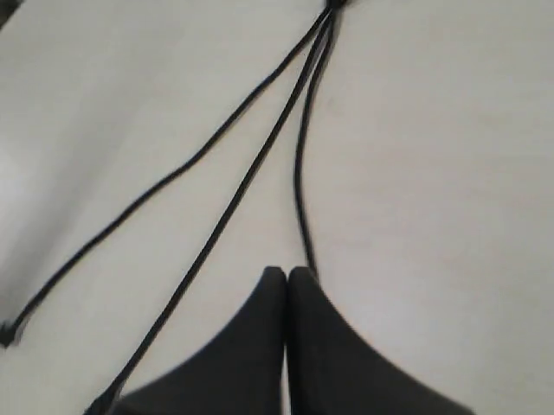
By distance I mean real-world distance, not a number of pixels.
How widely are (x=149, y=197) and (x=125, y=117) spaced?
0.149 m

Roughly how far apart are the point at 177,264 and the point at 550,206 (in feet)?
1.043

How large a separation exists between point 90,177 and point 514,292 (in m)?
0.462

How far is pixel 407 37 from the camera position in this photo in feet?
1.499

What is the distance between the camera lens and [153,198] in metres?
0.469

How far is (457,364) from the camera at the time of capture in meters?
0.290

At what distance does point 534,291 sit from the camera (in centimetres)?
29.4

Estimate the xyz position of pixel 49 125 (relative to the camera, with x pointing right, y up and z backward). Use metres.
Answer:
(-0.324, 0.093, -0.617)

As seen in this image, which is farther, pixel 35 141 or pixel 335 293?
pixel 35 141

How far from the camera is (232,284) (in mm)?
381

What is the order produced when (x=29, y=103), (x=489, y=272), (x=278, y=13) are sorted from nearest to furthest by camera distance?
(x=489, y=272)
(x=278, y=13)
(x=29, y=103)

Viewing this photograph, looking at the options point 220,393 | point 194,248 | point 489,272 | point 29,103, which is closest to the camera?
point 220,393

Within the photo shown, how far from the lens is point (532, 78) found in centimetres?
37.9

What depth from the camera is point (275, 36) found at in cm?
53.5

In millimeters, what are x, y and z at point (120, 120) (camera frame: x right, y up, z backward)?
(-204, 92, -563)

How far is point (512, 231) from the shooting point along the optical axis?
0.320 meters

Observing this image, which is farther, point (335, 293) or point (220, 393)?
point (335, 293)

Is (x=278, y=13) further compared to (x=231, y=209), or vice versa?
(x=278, y=13)

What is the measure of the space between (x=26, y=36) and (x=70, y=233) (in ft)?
1.665

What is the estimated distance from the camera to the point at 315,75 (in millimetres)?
471

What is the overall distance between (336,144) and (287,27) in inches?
8.00

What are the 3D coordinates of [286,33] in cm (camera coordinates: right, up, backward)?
(1.2, 19.5, -53.0)

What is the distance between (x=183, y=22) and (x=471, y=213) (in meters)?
0.488
